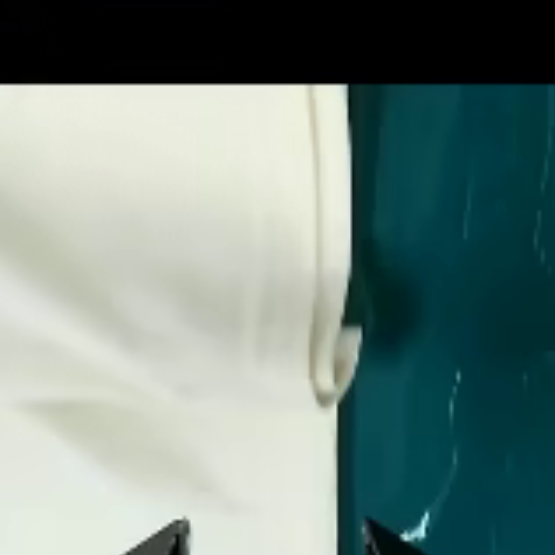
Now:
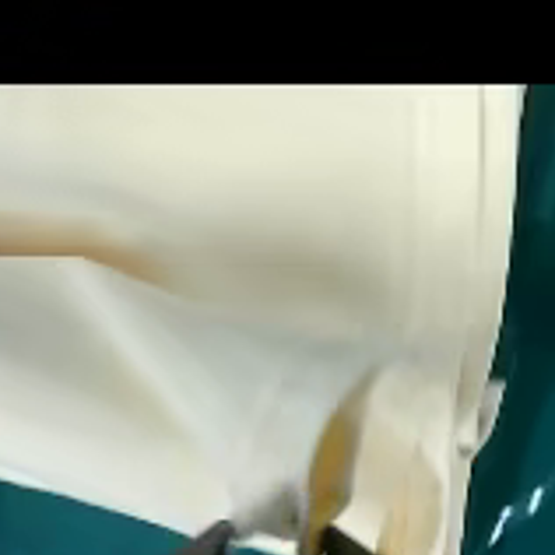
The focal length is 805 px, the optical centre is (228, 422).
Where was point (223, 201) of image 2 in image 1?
[79, 386]
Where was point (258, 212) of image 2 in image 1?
[113, 393]
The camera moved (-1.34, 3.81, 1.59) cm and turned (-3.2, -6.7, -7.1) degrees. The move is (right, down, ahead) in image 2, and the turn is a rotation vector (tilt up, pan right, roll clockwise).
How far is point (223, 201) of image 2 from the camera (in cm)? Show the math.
Same point in image 1: (79, 386)
Lens distortion: small
With the camera's turn undone = (79, 386) rotated by (3.2, 6.7, 7.1) degrees = (182, 329)
Disparity in y = 329 - 201 = 128 px
Pixels from centre = 329 - 422 = -93 px
Depth = (focal length × move down - pixels from centre × move ahead) / disparity = (805 × 3.81 - (-93) × 1.59) / 128 = (3067.05 - (-147.87)) / 128 = 3214.92 / 128 = 25.1 cm
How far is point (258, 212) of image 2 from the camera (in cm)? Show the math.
Same point in image 1: (113, 393)
Lens distortion: small
With the camera's turn undone = (113, 393) rotated by (3.2, 6.7, 7.1) degrees = (215, 340)
Disparity in y = 340 - 212 = 128 px
Pixels from centre = 340 - 422 = -82 px
Depth = (focal length × move down - pixels from centre × move ahead) / disparity = (805 × 3.81 - (-82) × 1.59) / 128 = (3067.05 - (-130.38)) / 128 = 3197.43 / 128 = 25.0 cm
